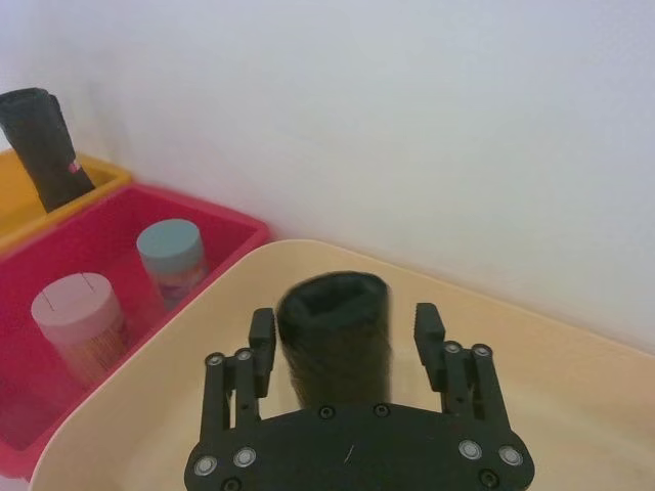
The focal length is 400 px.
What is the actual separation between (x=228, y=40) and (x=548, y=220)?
0.839 ft

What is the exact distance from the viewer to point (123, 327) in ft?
0.962

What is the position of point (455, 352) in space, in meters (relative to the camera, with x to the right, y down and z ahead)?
(0.047, 0.040, 0.150)

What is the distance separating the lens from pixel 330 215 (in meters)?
0.340

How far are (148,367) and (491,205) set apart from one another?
244mm

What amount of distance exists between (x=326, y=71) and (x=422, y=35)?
69 millimetres

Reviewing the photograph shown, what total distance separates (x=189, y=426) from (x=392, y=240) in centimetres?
20.3

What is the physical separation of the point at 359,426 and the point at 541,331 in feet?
0.696

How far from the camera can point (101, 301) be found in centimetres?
26.8

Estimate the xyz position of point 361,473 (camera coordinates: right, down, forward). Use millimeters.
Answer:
(8, 56, 99)

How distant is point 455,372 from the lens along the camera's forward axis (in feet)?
0.467

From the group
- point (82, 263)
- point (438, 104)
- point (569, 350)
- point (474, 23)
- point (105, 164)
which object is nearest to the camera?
point (474, 23)

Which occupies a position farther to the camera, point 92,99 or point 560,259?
point 92,99

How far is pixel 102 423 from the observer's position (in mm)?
231

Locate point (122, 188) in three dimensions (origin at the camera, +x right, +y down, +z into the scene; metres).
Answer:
(-0.211, -0.057, 0.408)

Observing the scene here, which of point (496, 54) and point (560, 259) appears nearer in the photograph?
point (496, 54)

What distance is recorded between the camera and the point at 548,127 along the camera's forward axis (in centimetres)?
22.0

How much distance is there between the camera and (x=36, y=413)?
28.9cm

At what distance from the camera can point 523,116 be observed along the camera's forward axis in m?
0.223

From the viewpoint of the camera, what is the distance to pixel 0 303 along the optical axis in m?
0.325

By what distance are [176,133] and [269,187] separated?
0.106 metres

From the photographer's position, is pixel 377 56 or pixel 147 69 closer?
pixel 377 56

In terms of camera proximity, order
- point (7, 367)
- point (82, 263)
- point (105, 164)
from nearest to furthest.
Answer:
1. point (7, 367)
2. point (82, 263)
3. point (105, 164)
